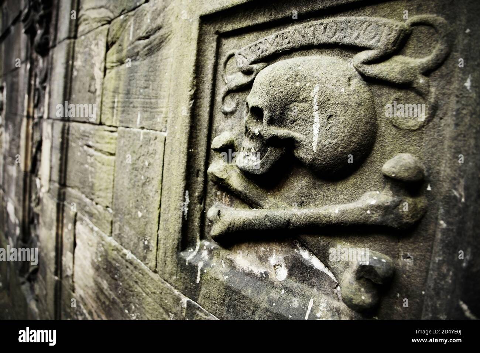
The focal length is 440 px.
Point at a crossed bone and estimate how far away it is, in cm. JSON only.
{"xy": [326, 215], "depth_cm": 70.5}
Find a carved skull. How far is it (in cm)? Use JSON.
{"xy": [308, 116], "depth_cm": 72.5}
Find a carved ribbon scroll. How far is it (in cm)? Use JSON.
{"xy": [353, 36], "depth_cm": 68.4}
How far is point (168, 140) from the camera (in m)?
0.983
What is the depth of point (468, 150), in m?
0.587
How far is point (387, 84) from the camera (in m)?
0.662
